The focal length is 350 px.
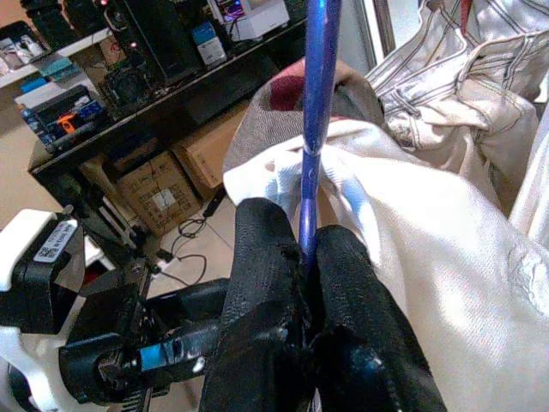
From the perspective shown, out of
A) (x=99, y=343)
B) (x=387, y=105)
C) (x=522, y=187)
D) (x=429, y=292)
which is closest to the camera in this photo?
(x=429, y=292)

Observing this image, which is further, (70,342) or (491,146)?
(491,146)

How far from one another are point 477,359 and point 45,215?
19.1cm

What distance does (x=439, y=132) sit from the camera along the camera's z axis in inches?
15.49

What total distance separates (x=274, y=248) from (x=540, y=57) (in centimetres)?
45.4

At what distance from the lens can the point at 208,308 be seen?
19.2 centimetres

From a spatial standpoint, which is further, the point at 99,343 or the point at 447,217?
the point at 99,343

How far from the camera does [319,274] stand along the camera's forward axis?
0.075 metres

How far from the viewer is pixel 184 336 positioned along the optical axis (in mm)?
170

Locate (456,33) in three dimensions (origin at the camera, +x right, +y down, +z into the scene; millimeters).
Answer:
(198, -186, 372)

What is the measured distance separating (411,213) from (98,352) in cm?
15.3

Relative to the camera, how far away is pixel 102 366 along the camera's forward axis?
6.41 inches

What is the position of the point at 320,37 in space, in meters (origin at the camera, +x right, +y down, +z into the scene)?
(0.008, -0.031, 0.063)

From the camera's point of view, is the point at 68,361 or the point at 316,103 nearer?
the point at 316,103

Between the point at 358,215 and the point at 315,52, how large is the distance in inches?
1.86

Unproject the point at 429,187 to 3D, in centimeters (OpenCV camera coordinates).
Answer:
(5.5, -0.6, 12.3)

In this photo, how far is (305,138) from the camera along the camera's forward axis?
2.86 inches

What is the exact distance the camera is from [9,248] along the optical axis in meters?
0.147

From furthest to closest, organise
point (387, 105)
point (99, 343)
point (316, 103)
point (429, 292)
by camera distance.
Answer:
1. point (387, 105)
2. point (99, 343)
3. point (429, 292)
4. point (316, 103)

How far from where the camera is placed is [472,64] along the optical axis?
0.358 m

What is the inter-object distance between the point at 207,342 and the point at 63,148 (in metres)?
1.375

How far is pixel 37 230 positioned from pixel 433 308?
6.68 inches

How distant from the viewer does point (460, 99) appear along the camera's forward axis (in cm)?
36.2
